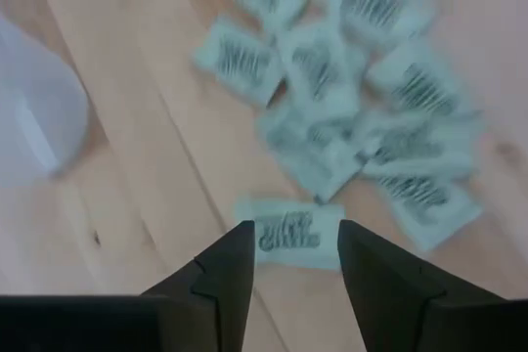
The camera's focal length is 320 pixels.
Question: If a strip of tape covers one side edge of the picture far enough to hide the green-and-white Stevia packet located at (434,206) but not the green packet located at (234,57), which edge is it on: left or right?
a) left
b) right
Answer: b

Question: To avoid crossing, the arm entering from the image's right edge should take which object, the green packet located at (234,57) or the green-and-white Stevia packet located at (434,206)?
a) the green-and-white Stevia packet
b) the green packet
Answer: a

